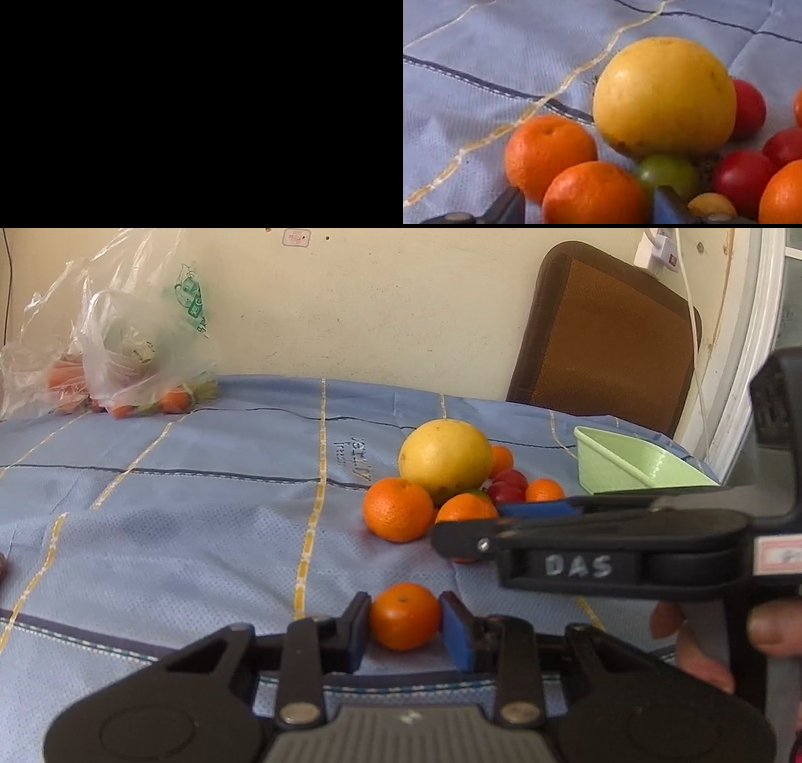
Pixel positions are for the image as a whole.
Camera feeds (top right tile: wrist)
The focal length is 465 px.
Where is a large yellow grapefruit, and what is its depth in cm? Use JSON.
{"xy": [665, 97], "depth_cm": 18.4}
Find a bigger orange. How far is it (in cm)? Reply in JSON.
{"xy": [597, 211], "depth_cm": 13.5}
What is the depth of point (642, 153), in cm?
19.4
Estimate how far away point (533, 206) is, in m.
0.202
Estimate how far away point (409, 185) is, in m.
0.221
